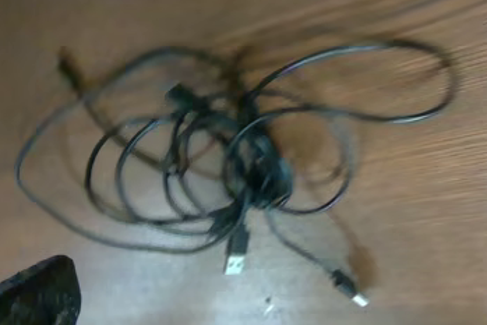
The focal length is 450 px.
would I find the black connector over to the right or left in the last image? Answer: right
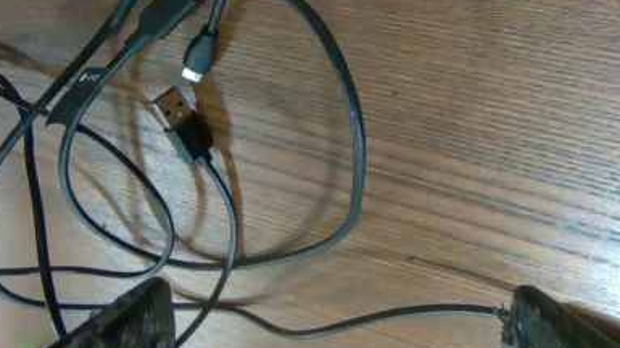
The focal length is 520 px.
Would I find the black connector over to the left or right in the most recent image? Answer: left
